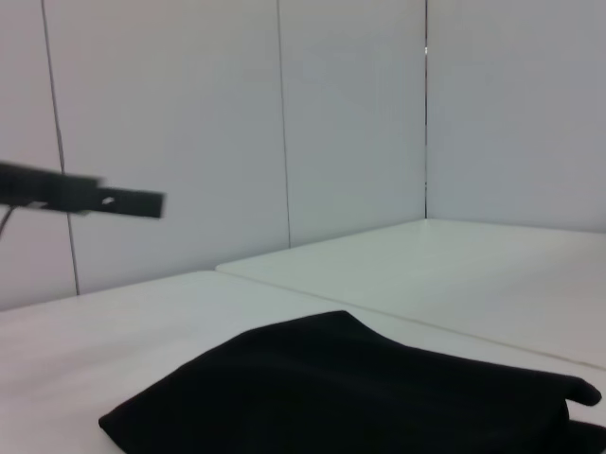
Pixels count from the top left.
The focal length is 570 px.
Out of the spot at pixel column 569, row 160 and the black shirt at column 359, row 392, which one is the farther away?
The spot at pixel column 569, row 160
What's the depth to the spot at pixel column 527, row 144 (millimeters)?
1109 millimeters
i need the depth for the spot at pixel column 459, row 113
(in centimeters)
121.0 centimeters
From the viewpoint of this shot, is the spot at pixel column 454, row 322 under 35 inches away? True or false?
True
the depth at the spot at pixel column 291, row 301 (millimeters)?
720 millimeters
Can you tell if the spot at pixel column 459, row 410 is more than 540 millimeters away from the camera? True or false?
False
